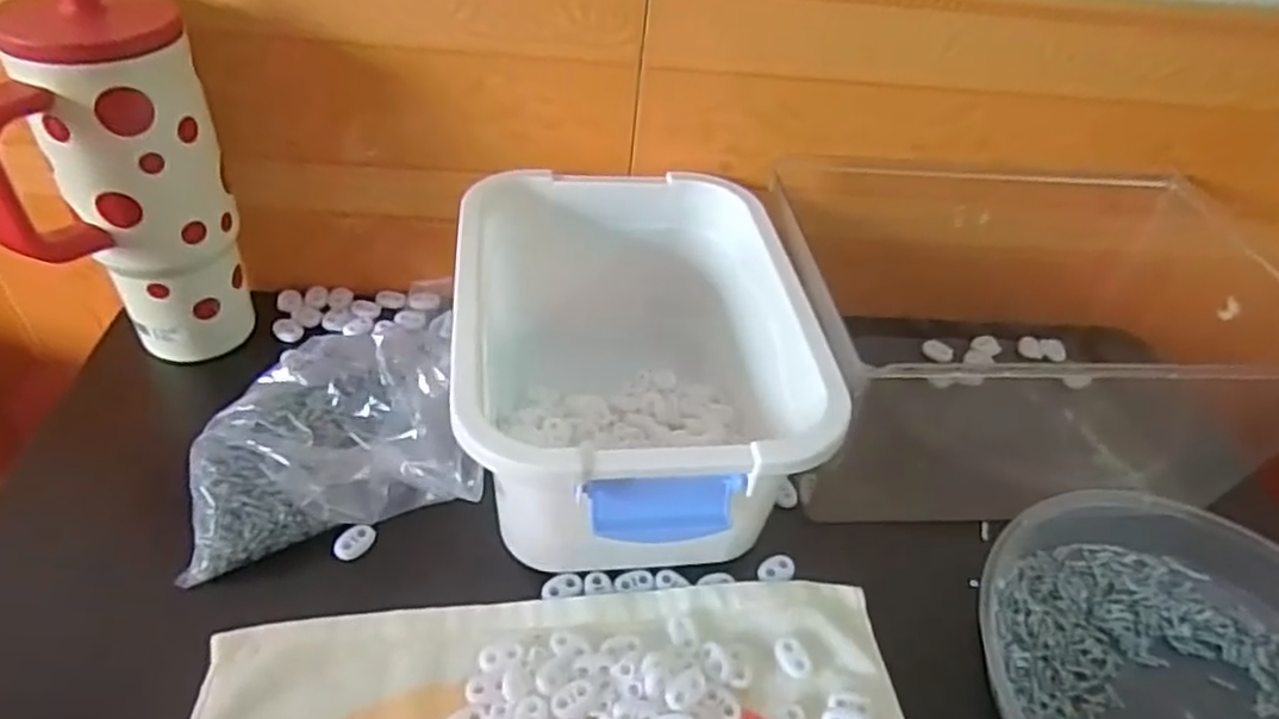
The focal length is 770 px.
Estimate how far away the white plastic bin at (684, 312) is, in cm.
45.7
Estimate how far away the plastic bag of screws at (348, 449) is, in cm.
42.7
